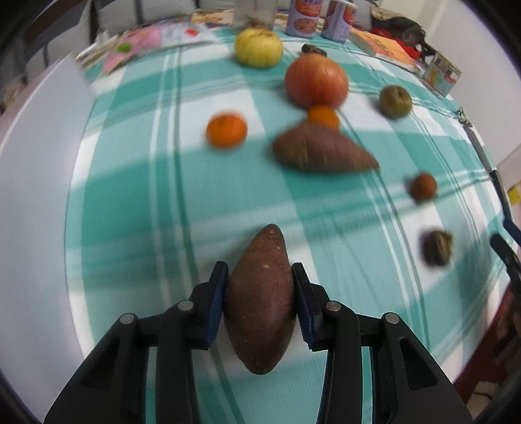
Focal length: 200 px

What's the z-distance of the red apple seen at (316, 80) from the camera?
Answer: 5.8 in
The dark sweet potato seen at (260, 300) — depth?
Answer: 3.2 in
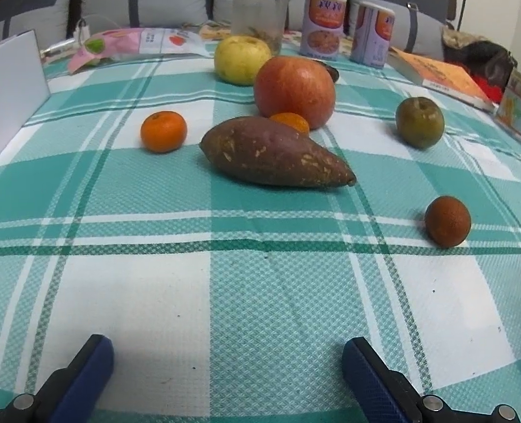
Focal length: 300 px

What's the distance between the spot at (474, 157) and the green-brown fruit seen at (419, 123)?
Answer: 4.4 in
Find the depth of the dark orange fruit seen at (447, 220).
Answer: 6.0 in
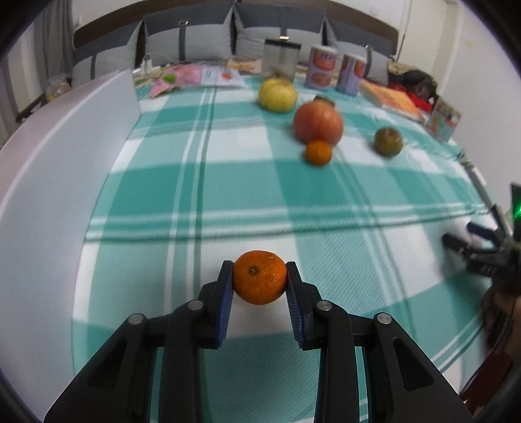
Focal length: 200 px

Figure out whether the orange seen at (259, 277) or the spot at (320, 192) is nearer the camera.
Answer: the orange seen at (259, 277)
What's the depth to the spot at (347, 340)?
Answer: 2.1 in
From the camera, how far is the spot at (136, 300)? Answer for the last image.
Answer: 4.8 in
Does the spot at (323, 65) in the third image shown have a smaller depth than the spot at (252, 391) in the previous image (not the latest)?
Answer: no
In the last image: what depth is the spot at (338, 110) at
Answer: 13.7 in
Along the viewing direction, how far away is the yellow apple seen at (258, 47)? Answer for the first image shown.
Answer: 7.2 in
